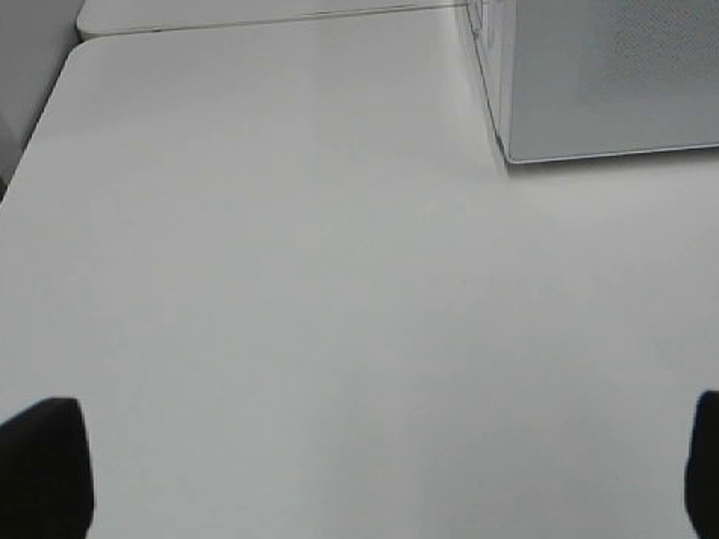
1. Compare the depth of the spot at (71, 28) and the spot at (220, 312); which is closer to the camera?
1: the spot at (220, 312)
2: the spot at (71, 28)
1
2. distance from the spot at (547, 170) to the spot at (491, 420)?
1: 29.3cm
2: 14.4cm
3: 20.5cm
3
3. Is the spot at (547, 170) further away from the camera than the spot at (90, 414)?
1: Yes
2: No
1
